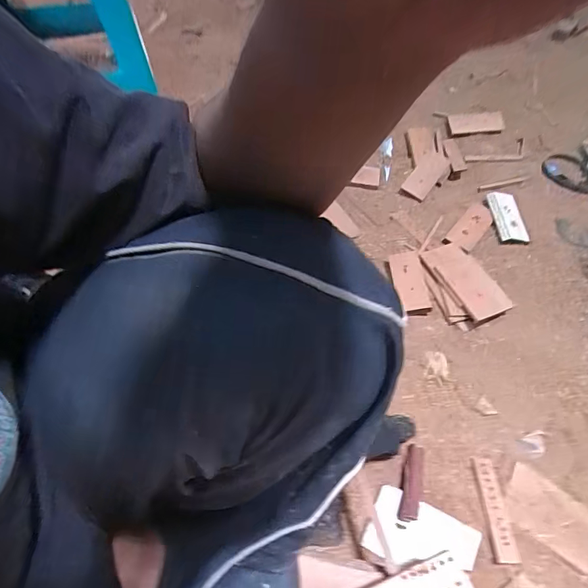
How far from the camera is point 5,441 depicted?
8.95 inches

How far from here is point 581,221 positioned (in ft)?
2.615

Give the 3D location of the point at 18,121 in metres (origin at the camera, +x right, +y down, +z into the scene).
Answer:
(-0.119, -0.074, 0.178)

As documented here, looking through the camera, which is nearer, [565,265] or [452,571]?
[452,571]

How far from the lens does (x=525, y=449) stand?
1.957ft

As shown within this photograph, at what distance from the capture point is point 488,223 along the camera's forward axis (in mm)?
800

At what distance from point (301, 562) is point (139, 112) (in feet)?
1.600

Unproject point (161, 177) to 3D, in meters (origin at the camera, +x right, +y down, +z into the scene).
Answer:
(-0.076, -0.066, 0.236)

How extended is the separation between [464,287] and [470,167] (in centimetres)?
31.7

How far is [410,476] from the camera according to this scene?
0.567 metres

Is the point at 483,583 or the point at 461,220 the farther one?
the point at 461,220

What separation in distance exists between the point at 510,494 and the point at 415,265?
377mm

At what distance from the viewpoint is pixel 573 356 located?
66.5cm

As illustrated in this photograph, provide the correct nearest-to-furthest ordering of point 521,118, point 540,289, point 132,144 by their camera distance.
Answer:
point 132,144
point 540,289
point 521,118

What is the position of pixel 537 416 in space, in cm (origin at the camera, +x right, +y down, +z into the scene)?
(36.5, 18.4, 62.0)

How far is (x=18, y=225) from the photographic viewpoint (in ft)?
0.732

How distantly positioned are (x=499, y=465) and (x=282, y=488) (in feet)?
1.454

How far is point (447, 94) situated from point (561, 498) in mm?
898

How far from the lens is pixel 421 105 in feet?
3.392

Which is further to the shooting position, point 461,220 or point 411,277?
point 461,220

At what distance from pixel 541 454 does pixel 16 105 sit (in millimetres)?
704

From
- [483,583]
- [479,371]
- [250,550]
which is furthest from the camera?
[479,371]

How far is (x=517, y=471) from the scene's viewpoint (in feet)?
1.882
